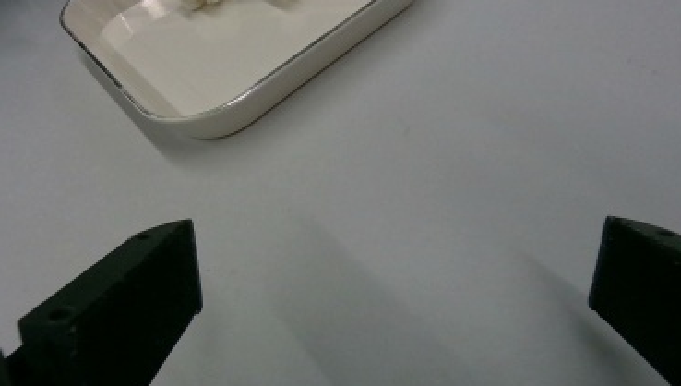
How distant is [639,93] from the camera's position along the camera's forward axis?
0.14 meters

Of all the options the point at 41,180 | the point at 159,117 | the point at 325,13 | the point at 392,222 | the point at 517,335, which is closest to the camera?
the point at 517,335

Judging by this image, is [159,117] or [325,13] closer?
[159,117]

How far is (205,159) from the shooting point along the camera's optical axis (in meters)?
0.16

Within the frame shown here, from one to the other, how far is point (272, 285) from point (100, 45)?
17.9 cm

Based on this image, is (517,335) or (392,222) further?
(392,222)

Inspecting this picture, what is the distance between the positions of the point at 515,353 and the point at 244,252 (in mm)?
85

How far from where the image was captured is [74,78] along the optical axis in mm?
211

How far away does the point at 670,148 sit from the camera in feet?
0.40

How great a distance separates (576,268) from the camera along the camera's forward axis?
10.7cm

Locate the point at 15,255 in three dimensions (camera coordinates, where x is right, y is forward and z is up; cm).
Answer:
(-11.9, 15.0, -2.3)

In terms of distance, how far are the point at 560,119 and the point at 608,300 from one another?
77 mm

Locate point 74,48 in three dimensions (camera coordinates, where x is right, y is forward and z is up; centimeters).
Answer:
(-14.7, 22.8, 7.9)

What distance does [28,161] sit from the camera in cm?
18.0

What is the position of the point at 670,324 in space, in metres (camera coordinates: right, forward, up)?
(0.057, 0.066, -0.023)

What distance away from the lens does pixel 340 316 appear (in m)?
0.11

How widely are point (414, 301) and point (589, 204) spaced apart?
0.06 m

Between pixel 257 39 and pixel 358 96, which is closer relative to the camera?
pixel 358 96

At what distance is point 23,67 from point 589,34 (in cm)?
28.3

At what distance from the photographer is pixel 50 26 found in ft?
0.82

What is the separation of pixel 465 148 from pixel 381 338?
0.231 feet

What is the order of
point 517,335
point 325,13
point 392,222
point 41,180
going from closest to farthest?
point 517,335
point 392,222
point 41,180
point 325,13

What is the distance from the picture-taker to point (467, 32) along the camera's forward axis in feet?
0.56
